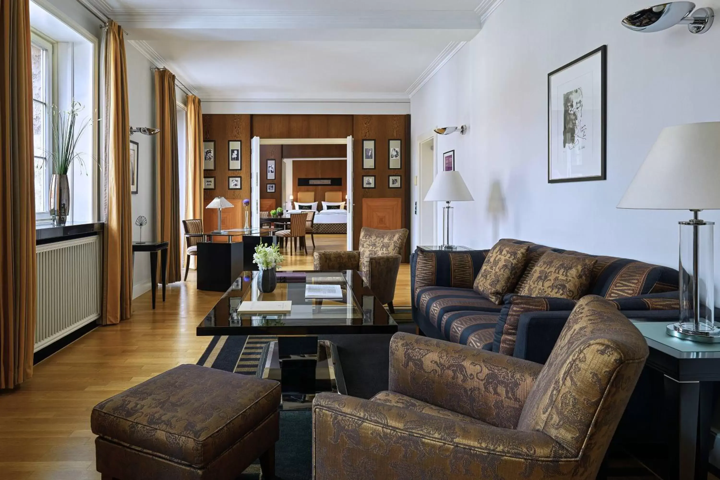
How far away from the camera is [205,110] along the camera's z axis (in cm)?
927

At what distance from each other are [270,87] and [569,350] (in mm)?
8178

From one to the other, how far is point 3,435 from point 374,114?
781cm

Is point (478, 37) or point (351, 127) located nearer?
point (478, 37)

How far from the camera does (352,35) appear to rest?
5.40 m

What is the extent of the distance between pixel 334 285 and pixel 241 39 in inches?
131

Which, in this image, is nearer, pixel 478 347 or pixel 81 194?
pixel 478 347

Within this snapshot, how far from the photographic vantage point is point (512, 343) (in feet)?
6.66

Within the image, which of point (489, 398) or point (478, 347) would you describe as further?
point (478, 347)

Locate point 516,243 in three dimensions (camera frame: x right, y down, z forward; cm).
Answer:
(113, 2, 389)

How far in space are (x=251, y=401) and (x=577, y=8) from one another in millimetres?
3123

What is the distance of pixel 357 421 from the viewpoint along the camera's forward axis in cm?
132

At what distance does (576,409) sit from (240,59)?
21.7ft

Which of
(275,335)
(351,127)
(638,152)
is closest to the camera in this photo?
(275,335)

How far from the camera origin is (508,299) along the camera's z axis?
6.82 ft

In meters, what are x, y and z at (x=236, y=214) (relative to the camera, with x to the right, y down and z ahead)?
(-2.17, -0.44, 9.43)

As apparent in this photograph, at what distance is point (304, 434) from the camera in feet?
8.12

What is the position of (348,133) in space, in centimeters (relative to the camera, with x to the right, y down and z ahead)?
(-20, -187, 947)

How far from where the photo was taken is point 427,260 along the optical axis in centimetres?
414

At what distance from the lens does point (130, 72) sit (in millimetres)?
5793

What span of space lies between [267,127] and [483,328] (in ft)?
24.5

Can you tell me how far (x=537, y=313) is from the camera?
76.3 inches

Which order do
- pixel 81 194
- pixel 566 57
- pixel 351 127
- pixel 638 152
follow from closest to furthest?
1. pixel 638 152
2. pixel 566 57
3. pixel 81 194
4. pixel 351 127
